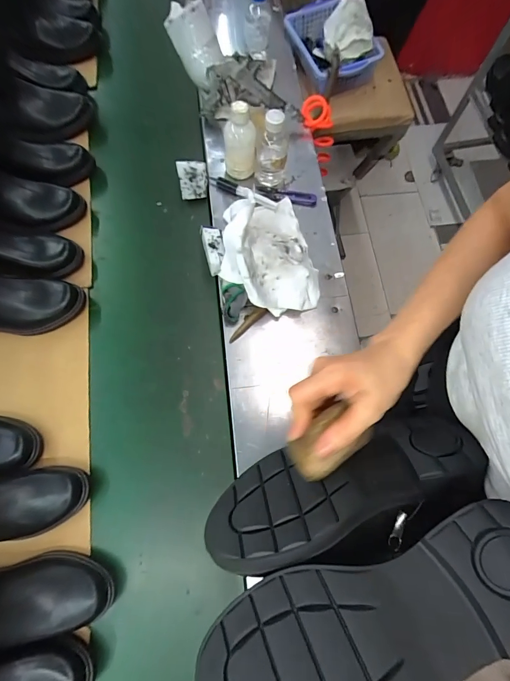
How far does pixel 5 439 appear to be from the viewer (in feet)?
1.69

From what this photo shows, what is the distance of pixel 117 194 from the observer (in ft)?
2.43

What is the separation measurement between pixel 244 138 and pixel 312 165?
19.1 centimetres

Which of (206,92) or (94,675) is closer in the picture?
(94,675)

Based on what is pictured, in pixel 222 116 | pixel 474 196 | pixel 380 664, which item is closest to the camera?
pixel 380 664

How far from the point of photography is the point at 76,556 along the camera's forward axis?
1.588 feet

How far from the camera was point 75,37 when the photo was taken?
817 millimetres

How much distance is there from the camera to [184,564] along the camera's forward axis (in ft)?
1.65

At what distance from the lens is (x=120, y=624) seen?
0.48 metres

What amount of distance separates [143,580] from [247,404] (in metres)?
0.29

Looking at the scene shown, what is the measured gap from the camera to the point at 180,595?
0.49m

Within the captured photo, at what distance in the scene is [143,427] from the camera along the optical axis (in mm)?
561

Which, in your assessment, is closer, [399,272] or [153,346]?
[153,346]

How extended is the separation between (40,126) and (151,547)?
2.756ft

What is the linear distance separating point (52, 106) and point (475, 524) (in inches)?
38.12

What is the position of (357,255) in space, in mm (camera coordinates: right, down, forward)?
(463, -382, 1531)

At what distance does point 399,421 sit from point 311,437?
100 mm

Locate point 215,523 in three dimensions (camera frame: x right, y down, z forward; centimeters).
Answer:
(-3.1, 14.6, 27.2)

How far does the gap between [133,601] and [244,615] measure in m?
0.36

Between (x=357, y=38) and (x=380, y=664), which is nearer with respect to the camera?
(x=380, y=664)

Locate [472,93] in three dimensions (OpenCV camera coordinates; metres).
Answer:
(0.897, -1.017, 1.401)

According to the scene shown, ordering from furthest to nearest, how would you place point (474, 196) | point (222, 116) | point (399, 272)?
point (399, 272)
point (474, 196)
point (222, 116)

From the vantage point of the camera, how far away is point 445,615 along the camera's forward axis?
0.21 meters
